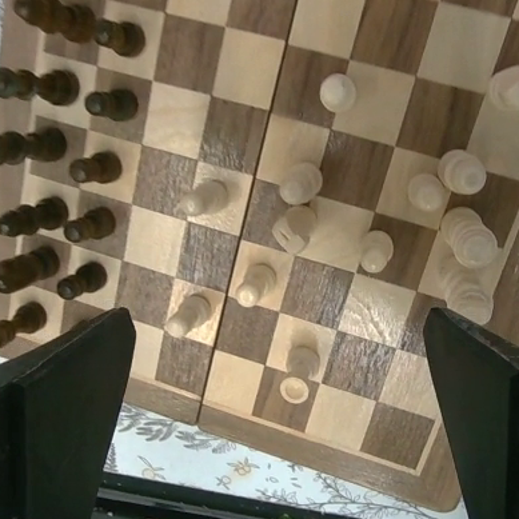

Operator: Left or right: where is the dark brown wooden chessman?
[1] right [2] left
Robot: [2]
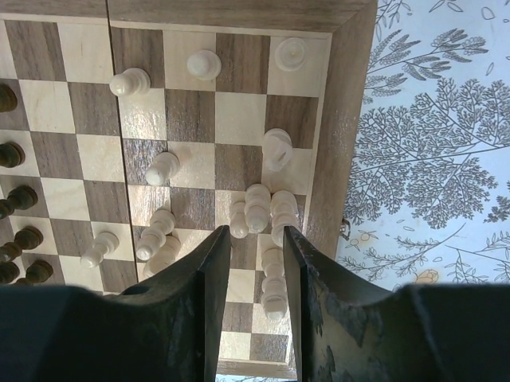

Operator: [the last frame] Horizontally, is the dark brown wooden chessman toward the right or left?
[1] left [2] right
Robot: [1]
